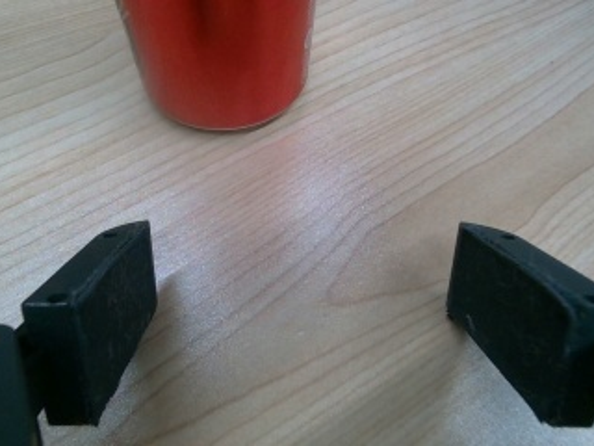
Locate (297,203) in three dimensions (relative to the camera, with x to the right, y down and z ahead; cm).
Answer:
(0.0, -0.6, 11.9)

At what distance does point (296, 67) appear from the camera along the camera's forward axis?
122mm

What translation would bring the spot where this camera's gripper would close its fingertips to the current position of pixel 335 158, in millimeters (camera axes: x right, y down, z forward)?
(12, -28, 14)

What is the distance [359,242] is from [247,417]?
5.4 cm

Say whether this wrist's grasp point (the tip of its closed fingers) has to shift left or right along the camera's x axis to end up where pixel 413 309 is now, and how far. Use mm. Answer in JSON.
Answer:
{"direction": "right", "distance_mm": 30}

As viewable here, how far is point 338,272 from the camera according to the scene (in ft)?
0.360

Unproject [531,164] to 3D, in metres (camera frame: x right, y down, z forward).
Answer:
(0.074, -0.018, 0.133)

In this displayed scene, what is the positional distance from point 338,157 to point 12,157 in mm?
103

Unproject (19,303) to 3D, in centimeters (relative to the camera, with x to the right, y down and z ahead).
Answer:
(-7.1, 2.1, 9.8)

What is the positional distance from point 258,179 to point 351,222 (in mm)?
31

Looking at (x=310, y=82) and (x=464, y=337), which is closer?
(x=464, y=337)

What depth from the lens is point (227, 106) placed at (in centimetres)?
11.9

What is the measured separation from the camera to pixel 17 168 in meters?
0.117

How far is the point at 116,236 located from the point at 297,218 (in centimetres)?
5.3

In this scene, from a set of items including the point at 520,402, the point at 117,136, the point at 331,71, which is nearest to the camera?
the point at 520,402

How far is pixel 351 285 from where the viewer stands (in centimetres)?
10.8

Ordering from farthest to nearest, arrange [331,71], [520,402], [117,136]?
[331,71] → [117,136] → [520,402]

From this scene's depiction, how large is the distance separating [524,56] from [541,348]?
13.0 centimetres

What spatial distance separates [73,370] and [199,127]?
3.36 inches

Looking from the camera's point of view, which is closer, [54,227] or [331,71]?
[54,227]

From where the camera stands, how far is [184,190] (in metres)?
0.118

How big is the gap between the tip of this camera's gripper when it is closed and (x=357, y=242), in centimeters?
1.7

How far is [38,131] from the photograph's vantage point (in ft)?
0.409

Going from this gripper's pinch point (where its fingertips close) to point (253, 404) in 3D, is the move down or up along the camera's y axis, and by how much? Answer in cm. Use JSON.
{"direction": "down", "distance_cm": 3.4}

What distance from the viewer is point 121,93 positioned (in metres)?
0.135

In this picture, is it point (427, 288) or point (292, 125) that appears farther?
point (292, 125)

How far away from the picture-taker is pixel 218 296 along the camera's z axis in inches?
4.08
